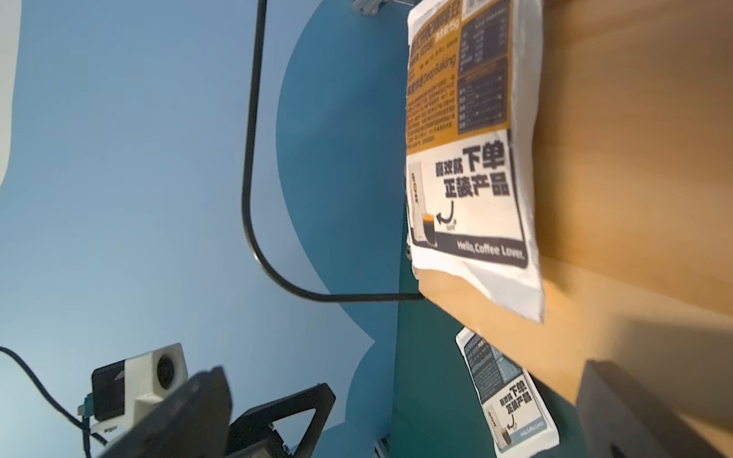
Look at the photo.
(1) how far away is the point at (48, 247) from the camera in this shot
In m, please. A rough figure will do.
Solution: 0.52 m
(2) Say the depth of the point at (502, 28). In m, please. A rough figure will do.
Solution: 0.11 m
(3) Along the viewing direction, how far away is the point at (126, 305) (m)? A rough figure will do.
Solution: 0.55 m
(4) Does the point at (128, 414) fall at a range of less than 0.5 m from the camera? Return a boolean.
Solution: true
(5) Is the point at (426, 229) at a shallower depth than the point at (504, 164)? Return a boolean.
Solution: false
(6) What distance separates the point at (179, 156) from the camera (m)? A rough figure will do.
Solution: 0.54 m
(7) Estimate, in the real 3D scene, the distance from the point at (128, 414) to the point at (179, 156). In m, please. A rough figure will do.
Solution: 0.36 m
